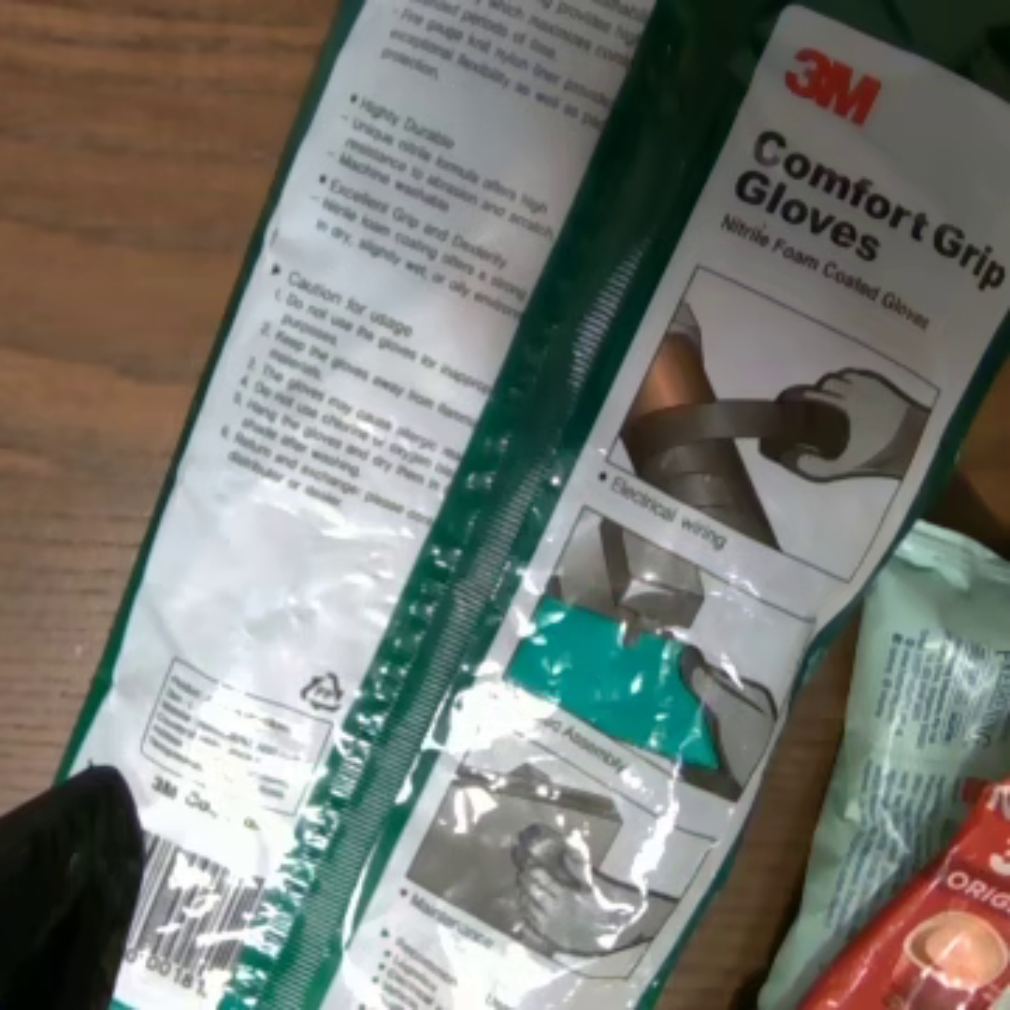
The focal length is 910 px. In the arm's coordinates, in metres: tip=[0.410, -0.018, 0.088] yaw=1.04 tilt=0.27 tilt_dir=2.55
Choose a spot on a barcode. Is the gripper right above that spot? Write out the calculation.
Barcode: at (200, 901)
Where the gripper would land: (575, 619)
Offset right in the image ≈ -0.078 m
Offset up in the image ≈ -0.063 m
Image right, in the arm's axes = (cos(yaw), sin(yaw)) = (cos(1.04), sin(1.04)) = (0.506, 0.862)
Image up, in the arm's axes = (-sin(yaw), cos(yaw)) = (-0.862, 0.506)
Move = offset right × image right + offset up × image up = -0.078 × (0.506, 0.862) + (-0.063) × (-0.862, 0.506) = (0.015, -0.099) m
Target = tip + move = (0.410, -0.018) + (0.015, -0.099) = (0.425, -0.117) m
Length of the move = √(0.015² + (-0.099)²) = 0.100 m
Lined up (within 0.02 m)? 0.100 ≥ 0.02, so no
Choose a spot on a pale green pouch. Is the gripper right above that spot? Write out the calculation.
Pale green pouch: at (1002, 646)
Where the gripper would land: (575, 619)
Offset right in the image ≈ 0.078 m
Offset up in the image ≈ -0.003 m
Image right, in the arm's axes = (cos(yaw), sin(yaw)) = (cos(1.04), sin(1.04)) = (0.506, 0.862)
Image up, in the arm's axes = (-sin(yaw), cos(yaw)) = (-0.862, 0.506)
Move = offset right × image right + offset up × image up = 0.078 × (0.506, 0.862) + (-0.003) × (-0.862, 0.506) = (0.042, 0.066) m
Target = tip + move = (0.410, -0.018) + (0.042, 0.066) = (0.452, 0.048) m
Length of the move = √(0.042² + 0.066²) = 0.078 m
Lined up (within 0.02 m)? 0.078 ≥ 0.02, so no
